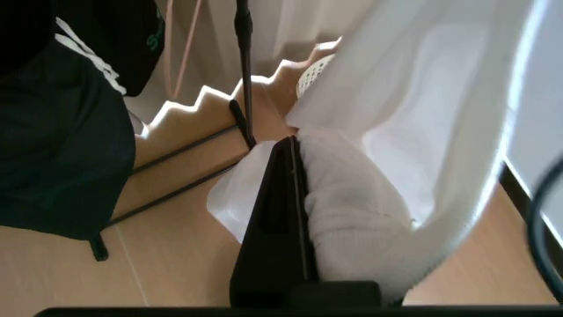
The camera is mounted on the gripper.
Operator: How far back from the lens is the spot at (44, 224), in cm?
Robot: roughly 49.2 cm
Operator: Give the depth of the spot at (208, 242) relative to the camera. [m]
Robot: roughly 1.225 m
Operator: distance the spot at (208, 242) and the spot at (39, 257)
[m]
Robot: roughly 0.675 m
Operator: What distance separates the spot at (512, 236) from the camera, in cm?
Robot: roughly 132.7 cm
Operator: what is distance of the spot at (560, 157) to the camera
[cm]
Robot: roughly 110.7 cm
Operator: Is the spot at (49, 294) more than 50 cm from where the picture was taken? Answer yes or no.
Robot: yes
